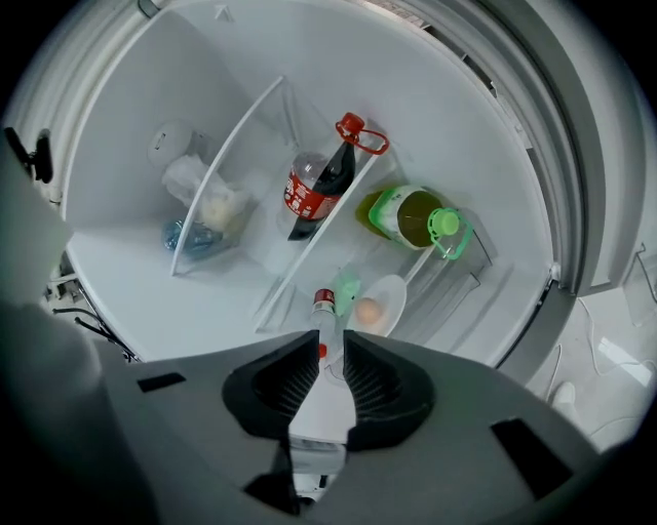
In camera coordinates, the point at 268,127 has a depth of 39.4 cm.
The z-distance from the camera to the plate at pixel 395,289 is 24.7 cm.
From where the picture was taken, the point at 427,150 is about 16.3 cm away.
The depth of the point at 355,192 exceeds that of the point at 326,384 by 19.9 cm.
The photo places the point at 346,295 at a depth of 38.0 cm.
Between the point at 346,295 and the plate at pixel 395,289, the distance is 15.5 cm.
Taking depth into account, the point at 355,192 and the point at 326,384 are 51.1 cm apart.
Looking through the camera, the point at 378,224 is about 28.2 cm away.
